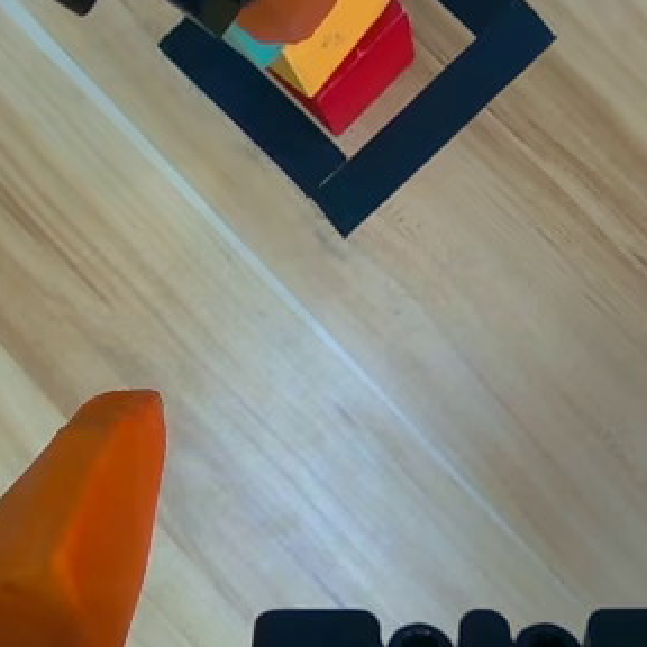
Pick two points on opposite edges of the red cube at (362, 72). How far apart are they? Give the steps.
Real size ≈ 4.4 cm
Edges: (319, 121), (410, 19)
Size in pixels = √((410 − 319)² + (121 − 19)²) = 137 px
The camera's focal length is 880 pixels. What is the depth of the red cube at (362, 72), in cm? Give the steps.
Depth = focal length × real size ÷ size in pixels = 880 × 4.4 ÷ 137 = 28.3 cm
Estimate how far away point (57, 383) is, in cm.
32.3
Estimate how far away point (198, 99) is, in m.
0.321
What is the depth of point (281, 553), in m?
0.312
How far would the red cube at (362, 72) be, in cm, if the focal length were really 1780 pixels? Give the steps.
Depth = focal length × real size ÷ size in pixels = 1780 × 4.4 ÷ 137 = 57.2 cm
